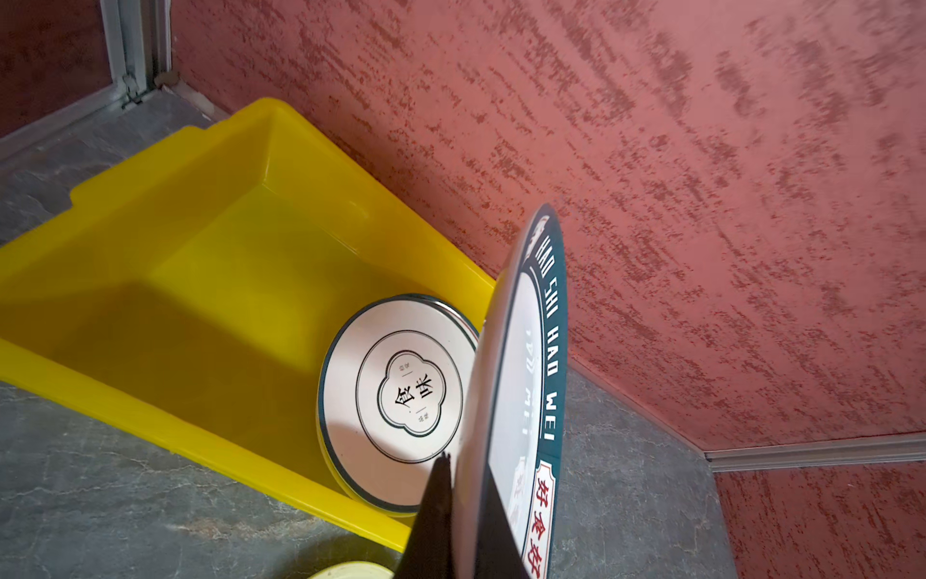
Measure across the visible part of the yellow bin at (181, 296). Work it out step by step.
True span: about 24.9 cm
Edge pixels: (178, 453), (317, 130)
Apparent span = sqrt((317 - 178)^2 + (453 - 130)^2) = 352 px
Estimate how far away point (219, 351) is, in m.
0.266
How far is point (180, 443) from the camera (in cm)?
16.5
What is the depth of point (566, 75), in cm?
28.2
